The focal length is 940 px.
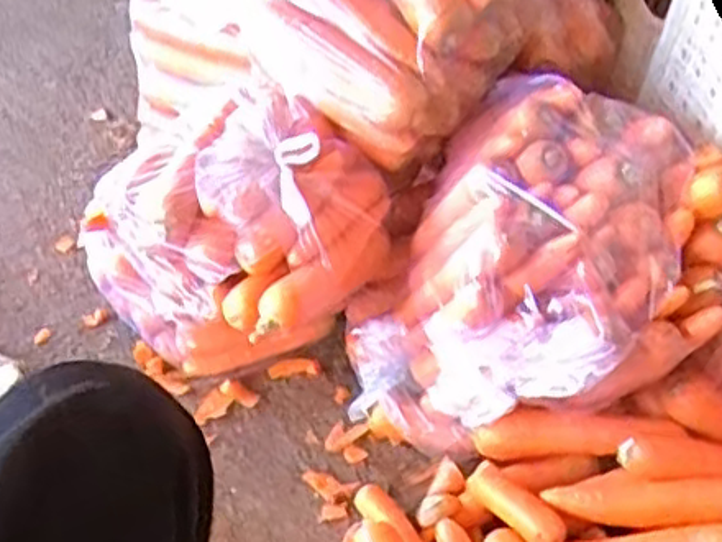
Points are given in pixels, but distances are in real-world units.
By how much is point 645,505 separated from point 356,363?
34.3 centimetres

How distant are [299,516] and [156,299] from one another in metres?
0.287

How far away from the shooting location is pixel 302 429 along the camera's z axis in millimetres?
1050

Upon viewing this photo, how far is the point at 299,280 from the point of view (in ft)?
3.128

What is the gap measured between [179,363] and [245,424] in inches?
4.23

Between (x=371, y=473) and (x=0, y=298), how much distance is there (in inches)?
20.32

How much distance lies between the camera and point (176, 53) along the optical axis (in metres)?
1.318

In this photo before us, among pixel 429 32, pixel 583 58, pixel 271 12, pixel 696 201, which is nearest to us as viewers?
pixel 696 201

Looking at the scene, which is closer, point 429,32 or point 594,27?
point 429,32

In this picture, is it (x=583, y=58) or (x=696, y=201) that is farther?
(x=583, y=58)

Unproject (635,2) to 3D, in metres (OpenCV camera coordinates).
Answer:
(0.367, -0.359, 1.269)

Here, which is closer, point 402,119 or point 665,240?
point 665,240

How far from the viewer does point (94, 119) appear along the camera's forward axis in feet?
5.294

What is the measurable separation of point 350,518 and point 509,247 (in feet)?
1.048

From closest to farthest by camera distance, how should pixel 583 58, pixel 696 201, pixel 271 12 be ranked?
pixel 696 201, pixel 271 12, pixel 583 58

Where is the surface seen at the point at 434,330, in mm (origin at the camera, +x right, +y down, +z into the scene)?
(76, 62, 982)

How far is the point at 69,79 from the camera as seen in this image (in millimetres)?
1806

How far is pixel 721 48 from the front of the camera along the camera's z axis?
1.035 meters

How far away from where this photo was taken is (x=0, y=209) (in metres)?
1.372

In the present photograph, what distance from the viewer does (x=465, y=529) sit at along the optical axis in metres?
0.930

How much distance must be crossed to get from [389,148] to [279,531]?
1.421 feet

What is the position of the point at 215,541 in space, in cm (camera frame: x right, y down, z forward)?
(-14.3, 26.5, 91.5)

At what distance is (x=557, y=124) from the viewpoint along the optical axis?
0.984 m
